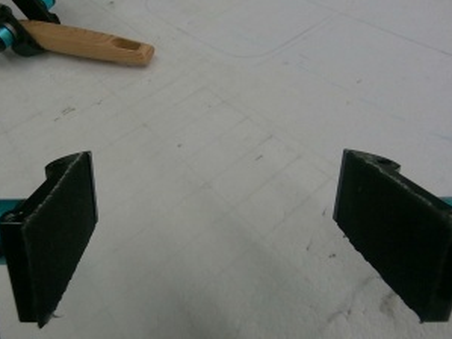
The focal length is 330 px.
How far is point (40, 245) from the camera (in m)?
0.07
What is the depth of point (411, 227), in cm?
7.2
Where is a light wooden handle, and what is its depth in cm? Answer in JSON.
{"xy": [62, 40], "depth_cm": 24.6}
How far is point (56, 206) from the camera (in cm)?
7.7
